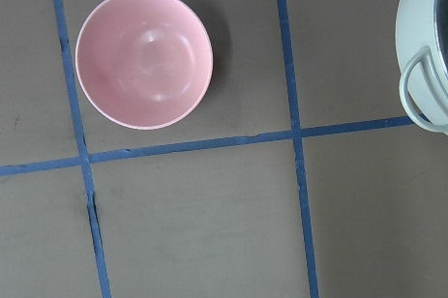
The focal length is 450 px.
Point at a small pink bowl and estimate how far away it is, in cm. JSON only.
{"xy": [142, 51], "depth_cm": 48.0}
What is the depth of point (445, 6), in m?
0.358
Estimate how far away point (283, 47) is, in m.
0.484
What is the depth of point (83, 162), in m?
0.504
